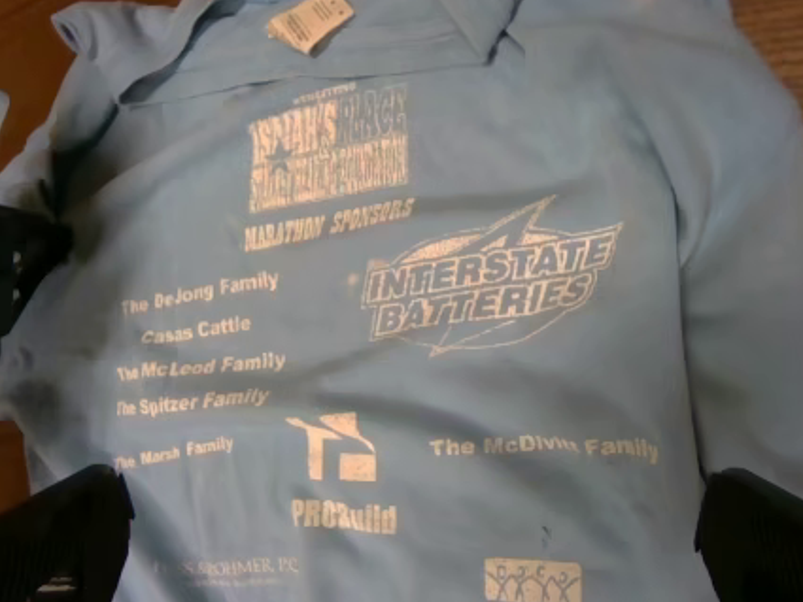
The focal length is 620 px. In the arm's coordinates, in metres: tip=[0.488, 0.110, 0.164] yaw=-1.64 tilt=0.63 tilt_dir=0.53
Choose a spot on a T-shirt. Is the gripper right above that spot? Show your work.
T-shirt: at (463, 295)
Spot straight below the gripper: (566, 394)
Offset right in the picture: about -0.044 m
Offset up in the picture: about 0.039 m
Picture right, in the arm's axes = (cos(yaw), sin(yaw)) = (cos(-1.64), sin(-1.64)) = (-0.069, -0.998)
Picture up, in the arm's axes = (-sin(yaw), cos(yaw)) = (0.998, -0.069)
Move = offset right * picture right + offset up * picture up = -0.044 * (-0.069, -0.998) + 0.039 * (0.998, -0.069) = (0.042, 0.041) m
Goal = tip + move = (0.488, 0.110) + (0.042, 0.041) = (0.530, 0.151) m
Length of the move = sqrt(0.042^2 + 0.041^2) = 0.059 m
Lined up (within 0.02 m)? 0.059 >= 0.02, so no
